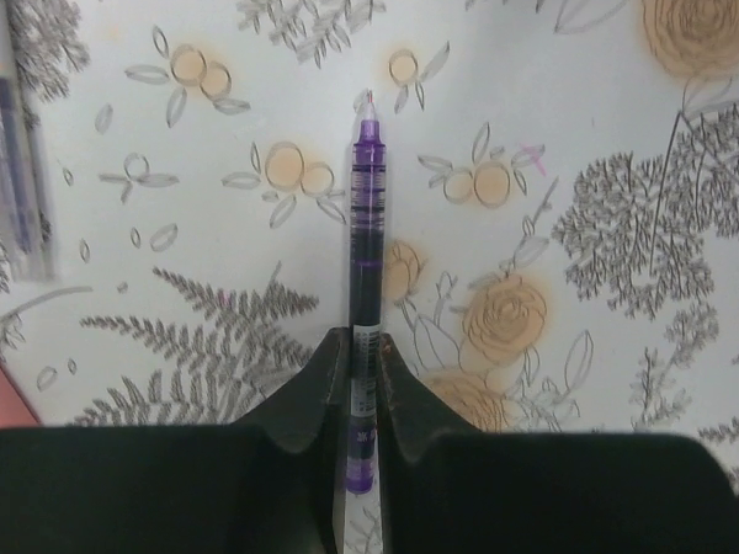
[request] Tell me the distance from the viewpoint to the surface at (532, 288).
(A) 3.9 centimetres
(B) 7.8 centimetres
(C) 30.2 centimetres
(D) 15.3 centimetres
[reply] (D)
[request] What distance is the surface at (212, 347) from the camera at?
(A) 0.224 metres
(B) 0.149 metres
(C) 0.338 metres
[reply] (B)
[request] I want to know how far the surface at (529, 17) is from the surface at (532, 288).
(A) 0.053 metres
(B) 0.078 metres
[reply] (B)
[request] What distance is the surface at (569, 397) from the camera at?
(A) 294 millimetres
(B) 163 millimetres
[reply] (B)
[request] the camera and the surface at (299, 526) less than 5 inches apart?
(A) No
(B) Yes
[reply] (B)
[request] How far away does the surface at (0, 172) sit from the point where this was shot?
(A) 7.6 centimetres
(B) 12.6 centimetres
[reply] (B)
